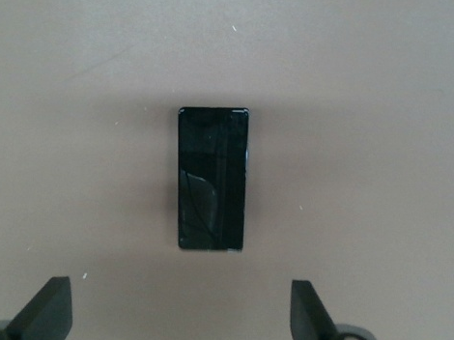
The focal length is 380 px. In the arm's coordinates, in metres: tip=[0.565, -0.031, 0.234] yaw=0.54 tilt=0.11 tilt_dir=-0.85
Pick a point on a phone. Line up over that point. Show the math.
Phone: at (212, 131)
Spot straight below the gripper: (191, 162)
Gap right in the picture ≈ 0.021 m
Gap up in the picture ≈ 0.032 m
Picture right, in the arm's axes = (cos(yaw), sin(yaw)) = (cos(0.54), sin(0.54)) = (0.858, 0.514)
Picture up, in the arm's axes = (-sin(yaw), cos(yaw)) = (-0.514, 0.858)
Move = gap right × picture right + gap up × picture up = 0.021 × (0.858, 0.514) + 0.032 × (-0.514, 0.858) = (0.002, 0.038) m
Goal = tip + move = (0.565, -0.031) + (0.002, 0.038) = (0.567, 0.007) m
Length of the move = √(0.002² + 0.038²) = 0.038 m
Lined up already (within 0.02 m)? 0.038 ≥ 0.02, so no
